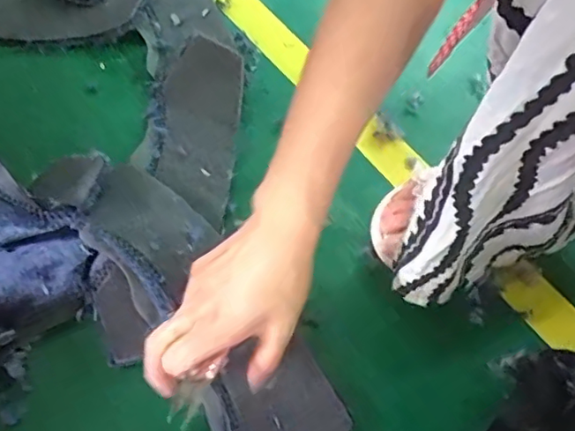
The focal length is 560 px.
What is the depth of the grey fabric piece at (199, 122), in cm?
52.9
